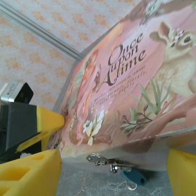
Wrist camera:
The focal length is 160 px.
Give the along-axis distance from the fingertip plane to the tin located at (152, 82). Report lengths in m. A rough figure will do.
0.03 metres.

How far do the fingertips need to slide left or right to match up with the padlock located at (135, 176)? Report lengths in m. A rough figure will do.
Right 0.02 metres.

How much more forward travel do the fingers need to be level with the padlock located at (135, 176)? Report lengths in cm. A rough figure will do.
4 centimetres.

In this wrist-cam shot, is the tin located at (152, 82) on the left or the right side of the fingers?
Right.

